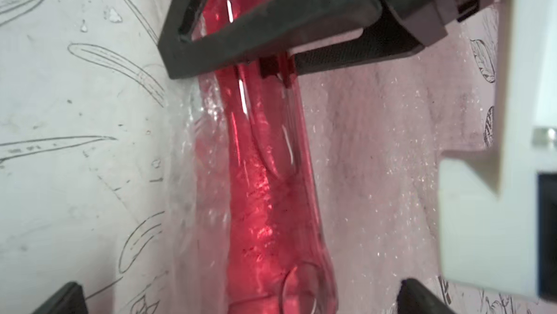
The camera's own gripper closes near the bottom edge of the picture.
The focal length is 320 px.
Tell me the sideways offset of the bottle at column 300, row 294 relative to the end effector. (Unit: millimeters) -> 21 millimeters to the right
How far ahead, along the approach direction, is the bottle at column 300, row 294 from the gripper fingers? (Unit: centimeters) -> Roughly 1.7 centimeters
